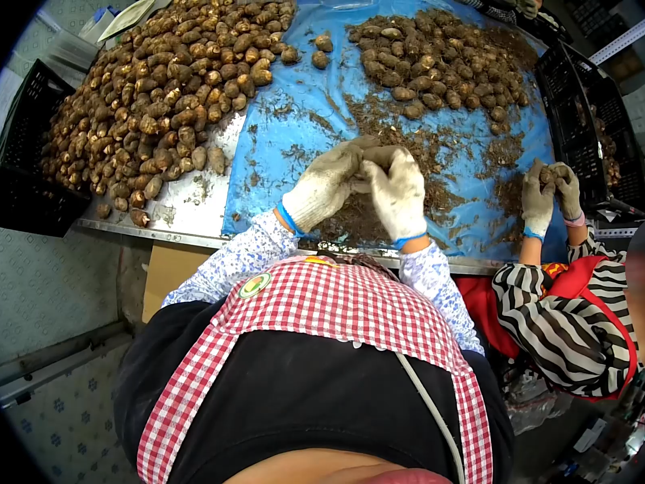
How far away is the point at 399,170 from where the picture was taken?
0.993 feet

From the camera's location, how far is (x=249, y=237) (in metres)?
0.342

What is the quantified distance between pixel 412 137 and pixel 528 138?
17.04 inches

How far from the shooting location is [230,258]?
0.334 m

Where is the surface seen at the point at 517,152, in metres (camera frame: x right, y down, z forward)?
(0.560, -0.262, 0.521)

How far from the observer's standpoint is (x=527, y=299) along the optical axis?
356mm

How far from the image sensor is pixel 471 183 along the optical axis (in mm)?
522

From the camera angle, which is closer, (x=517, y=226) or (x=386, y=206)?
(x=386, y=206)

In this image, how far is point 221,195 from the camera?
536mm

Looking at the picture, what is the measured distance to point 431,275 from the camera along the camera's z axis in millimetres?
318

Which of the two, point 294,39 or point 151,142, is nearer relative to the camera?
point 151,142

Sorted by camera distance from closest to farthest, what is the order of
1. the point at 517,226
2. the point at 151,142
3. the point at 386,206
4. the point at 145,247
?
the point at 386,206 < the point at 151,142 < the point at 517,226 < the point at 145,247

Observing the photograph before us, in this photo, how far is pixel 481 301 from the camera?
545mm

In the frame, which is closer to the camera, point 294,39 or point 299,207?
point 299,207

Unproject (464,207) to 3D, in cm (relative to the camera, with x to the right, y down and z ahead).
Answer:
(34.0, -8.2, 52.3)

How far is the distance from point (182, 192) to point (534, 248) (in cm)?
80.6

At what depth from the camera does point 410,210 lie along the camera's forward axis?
0.305 meters

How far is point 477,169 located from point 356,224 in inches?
13.98

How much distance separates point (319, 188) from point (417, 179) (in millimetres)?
130

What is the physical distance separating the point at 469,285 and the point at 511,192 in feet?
0.947

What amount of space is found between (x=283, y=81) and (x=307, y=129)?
164mm

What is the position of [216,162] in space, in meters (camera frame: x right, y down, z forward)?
(-0.241, -0.177, 0.504)

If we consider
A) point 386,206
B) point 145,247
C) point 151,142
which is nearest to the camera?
point 386,206
